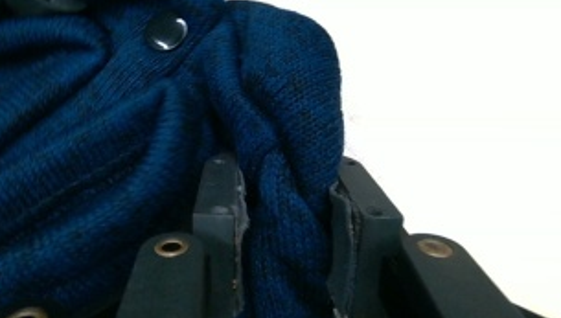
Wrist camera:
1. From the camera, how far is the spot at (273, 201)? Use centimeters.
8.0 centimeters
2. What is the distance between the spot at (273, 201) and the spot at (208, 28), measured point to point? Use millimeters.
45 millimeters
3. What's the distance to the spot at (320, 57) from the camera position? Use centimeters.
8.6 centimeters
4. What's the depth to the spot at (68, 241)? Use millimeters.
76 millimeters
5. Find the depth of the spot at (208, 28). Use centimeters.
9.4 centimeters
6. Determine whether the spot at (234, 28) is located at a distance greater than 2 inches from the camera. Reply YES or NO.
YES
